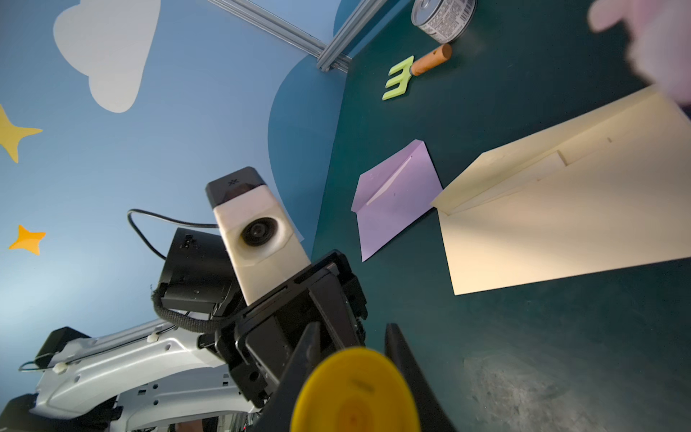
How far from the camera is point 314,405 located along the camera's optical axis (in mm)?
66

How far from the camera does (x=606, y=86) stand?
21.3cm

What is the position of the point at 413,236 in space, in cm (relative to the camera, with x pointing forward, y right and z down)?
(37.9, 10.6, 5.0)

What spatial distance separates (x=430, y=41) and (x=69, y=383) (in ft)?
2.162

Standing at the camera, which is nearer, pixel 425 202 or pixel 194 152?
pixel 425 202

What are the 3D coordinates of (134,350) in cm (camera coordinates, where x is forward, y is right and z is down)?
(26.7, -23.5, 15.3)

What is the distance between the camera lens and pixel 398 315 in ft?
1.226

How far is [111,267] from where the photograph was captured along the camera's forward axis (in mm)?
555

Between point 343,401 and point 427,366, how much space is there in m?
0.304

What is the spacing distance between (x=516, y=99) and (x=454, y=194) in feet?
0.400

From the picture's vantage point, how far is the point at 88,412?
30.3 centimetres

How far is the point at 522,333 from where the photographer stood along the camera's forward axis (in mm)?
232

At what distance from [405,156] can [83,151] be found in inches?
27.05

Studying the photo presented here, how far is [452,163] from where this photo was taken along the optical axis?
1.121 ft

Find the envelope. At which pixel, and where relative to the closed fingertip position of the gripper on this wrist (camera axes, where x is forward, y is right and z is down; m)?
(560, 224), offset (0.127, 0.192, -0.032)

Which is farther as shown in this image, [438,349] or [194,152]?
[194,152]

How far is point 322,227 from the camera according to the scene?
2.280ft
